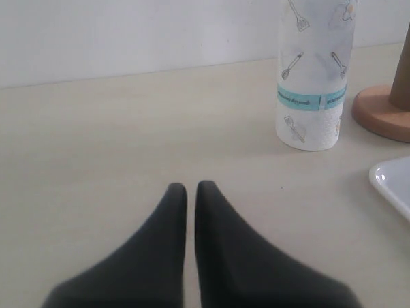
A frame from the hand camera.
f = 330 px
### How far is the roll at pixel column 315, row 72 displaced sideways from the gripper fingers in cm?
right by 13.3 centimeters

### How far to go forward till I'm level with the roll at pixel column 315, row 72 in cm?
about 26.5 centimeters

